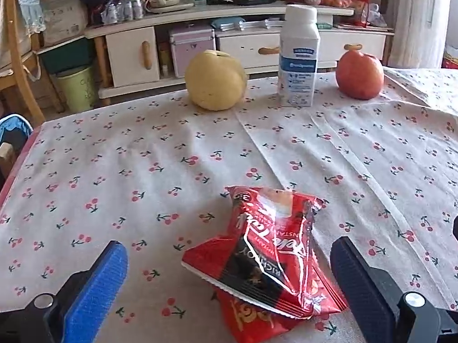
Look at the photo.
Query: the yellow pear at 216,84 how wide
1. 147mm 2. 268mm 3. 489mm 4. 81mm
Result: 4.
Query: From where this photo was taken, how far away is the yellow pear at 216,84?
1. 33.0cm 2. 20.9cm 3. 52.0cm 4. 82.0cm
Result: 1.
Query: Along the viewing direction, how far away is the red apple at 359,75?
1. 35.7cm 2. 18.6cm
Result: 1.
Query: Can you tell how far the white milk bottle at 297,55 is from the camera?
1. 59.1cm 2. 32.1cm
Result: 2.
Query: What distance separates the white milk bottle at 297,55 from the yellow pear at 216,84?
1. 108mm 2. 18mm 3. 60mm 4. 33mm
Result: 1.
